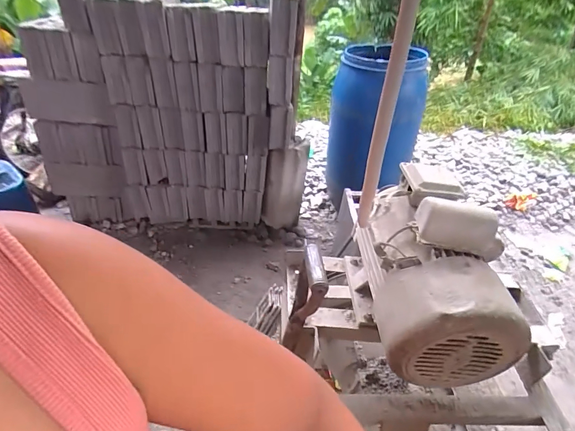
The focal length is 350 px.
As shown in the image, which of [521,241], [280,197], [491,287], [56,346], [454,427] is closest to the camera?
[56,346]

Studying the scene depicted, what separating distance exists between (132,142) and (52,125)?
377 mm

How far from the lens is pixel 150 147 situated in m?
1.762

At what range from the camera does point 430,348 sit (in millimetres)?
601

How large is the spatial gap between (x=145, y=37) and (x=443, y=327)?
148.8cm

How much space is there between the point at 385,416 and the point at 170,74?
4.952 feet

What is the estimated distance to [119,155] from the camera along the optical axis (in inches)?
70.87

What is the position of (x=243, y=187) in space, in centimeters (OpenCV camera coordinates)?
(-23.4, -15.1, 184.2)

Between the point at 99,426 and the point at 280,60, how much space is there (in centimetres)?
150.4

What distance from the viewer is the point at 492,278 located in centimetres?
61.2

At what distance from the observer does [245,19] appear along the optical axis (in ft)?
4.216

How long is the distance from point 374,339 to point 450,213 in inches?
14.03

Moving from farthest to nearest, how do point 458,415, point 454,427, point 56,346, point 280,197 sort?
point 280,197
point 454,427
point 458,415
point 56,346

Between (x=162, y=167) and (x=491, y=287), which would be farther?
(x=162, y=167)

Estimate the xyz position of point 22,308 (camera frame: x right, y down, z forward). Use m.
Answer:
(-0.114, 0.040, 0.148)

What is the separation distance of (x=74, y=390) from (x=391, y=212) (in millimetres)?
742

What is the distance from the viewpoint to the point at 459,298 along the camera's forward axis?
58.2 centimetres

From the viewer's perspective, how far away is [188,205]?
6.316 ft

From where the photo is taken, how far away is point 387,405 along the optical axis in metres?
0.840

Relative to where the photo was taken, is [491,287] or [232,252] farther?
[232,252]

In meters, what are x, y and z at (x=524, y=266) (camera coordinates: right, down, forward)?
(1.402, 0.299, 2.045)

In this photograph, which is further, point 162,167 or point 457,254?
point 162,167

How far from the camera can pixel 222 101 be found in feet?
5.337
